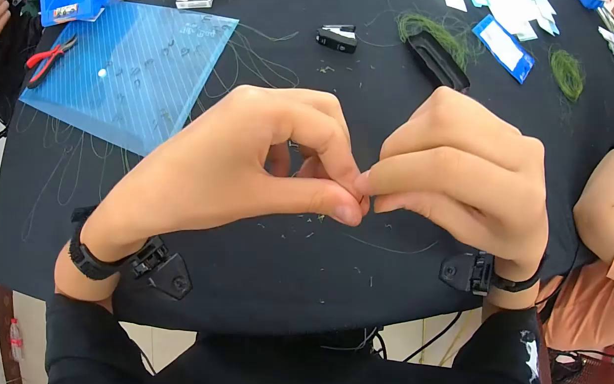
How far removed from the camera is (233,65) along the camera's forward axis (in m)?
0.360

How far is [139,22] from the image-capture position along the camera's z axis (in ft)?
1.182

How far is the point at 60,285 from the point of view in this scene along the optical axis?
20.4 cm

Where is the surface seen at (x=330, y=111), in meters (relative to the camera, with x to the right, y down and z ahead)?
(0.012, -0.040, 0.149)

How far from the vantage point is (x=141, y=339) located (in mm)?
865

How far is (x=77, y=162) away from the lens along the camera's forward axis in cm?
30.8

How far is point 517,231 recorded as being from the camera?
104 millimetres

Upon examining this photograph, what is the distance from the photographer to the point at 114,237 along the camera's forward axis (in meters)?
0.129

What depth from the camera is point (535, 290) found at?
0.840 ft

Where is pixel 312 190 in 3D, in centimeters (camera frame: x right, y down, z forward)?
(0.3, -0.1, 13.8)

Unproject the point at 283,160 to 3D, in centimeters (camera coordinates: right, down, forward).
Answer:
(-1.3, -1.8, 17.4)

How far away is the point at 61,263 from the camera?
205mm
